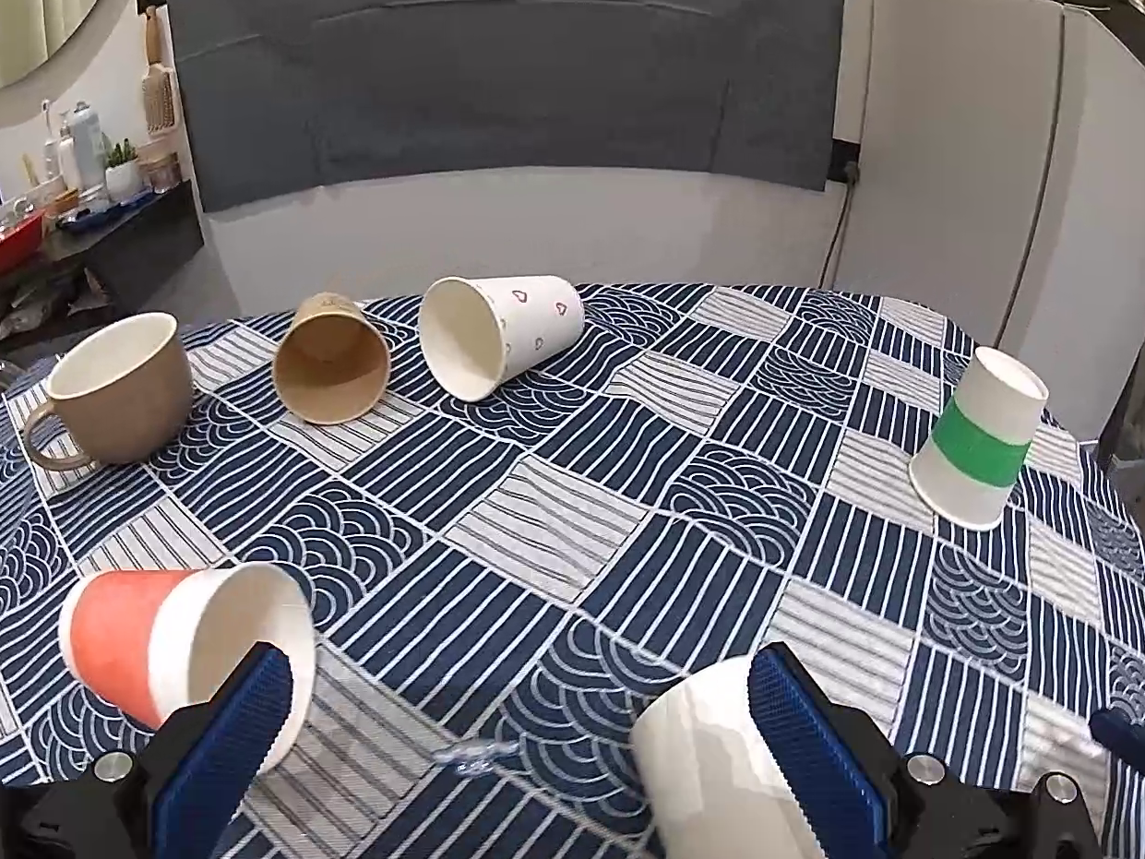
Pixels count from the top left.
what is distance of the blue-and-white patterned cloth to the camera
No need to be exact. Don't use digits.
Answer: twenty-nine centimetres
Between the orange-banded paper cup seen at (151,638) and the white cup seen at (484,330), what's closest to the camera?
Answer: the orange-banded paper cup
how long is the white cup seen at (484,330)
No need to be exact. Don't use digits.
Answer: ten centimetres
